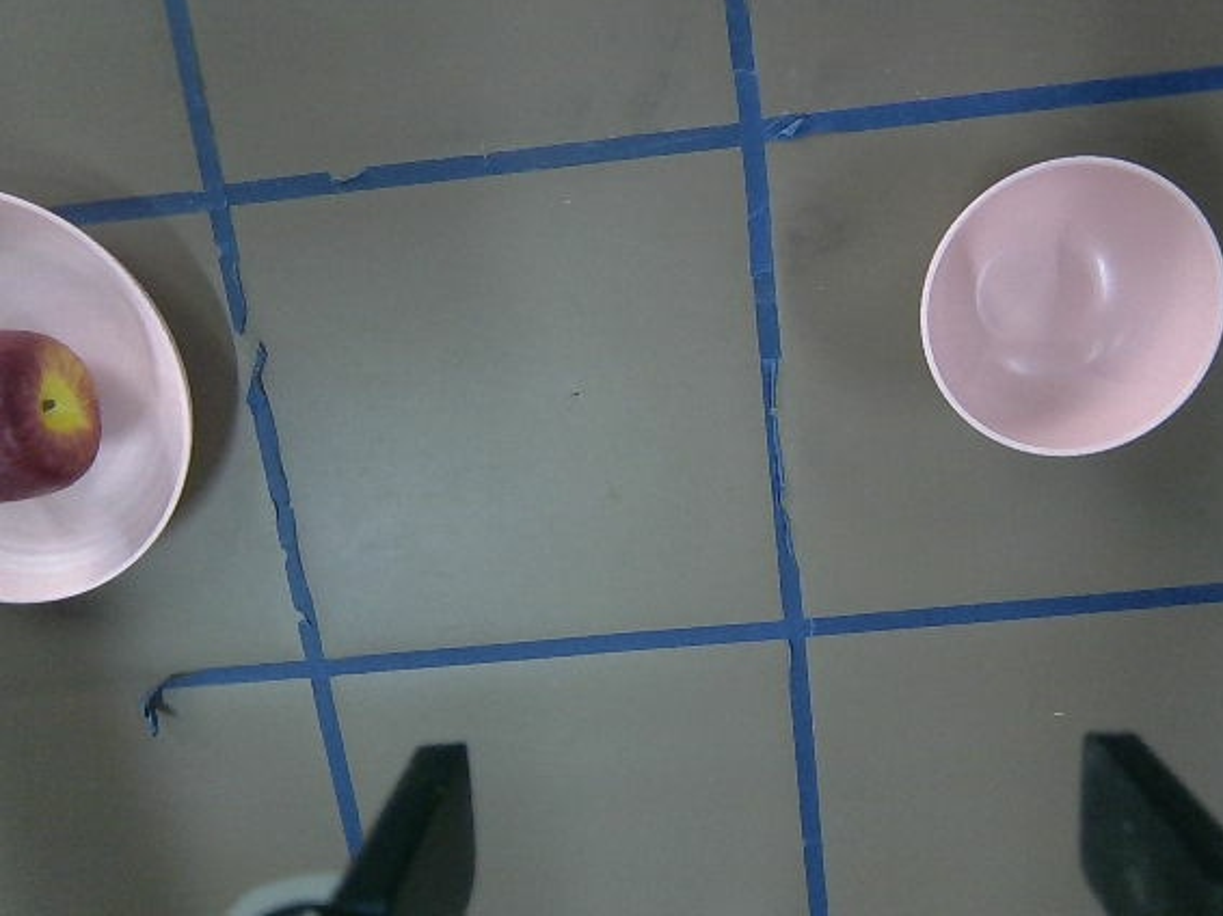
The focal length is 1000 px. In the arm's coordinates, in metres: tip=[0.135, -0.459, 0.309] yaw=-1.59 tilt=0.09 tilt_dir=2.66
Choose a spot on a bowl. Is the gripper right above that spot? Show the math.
Bowl: pixel (1077, 288)
Going straight down, the gripper lands at: (752, 404)
Offset right in the picture ≈ 0.143 m
Offset up in the picture ≈ 0.051 m
Picture right, in the arm's axes = (cos(yaw), sin(yaw)) = (cos(-1.59), sin(-1.59)) = (-0.019, -1.000)
Picture up, in the arm's axes = (-sin(yaw), cos(yaw)) = (1.000, -0.019)
Move = offset right × picture right + offset up × picture up = 0.143 × (-0.019, -1.000) + 0.051 × (1.000, -0.019) = (0.048, -0.144) m
New position = tip + move = (0.135, -0.459) + (0.048, -0.144) = (0.183, -0.603) m
Distance to move = √(0.048² + (-0.144)²) = 0.152 m
Lined up (within 0.02 m)? 0.152 ≥ 0.02, so no
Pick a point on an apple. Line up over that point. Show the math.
Apple: pixel (50, 409)
Going straight down, the gripper lands at: (752, 404)
Offset right in the picture ≈ -0.301 m
Offset up in the picture ≈ 0.011 m
Picture right, in the arm's axes = (cos(yaw), sin(yaw)) = (cos(-1.59), sin(-1.59)) = (-0.019, -1.000)
Picture up, in the arm's axes = (-sin(yaw), cos(yaw)) = (1.000, -0.019)
Move = offset right × picture right + offset up × picture up = -0.301 × (-0.019, -1.000) + 0.011 × (1.000, -0.019) = (0.017, 0.301) m
New position = tip + move = (0.135, -0.459) + (0.017, 0.301) = (0.152, -0.158) m
Distance to move = √(0.017² + 0.301²) = 0.301 m
Lined up before the move (within 0.02 m)? 0.301 ≥ 0.02, so no
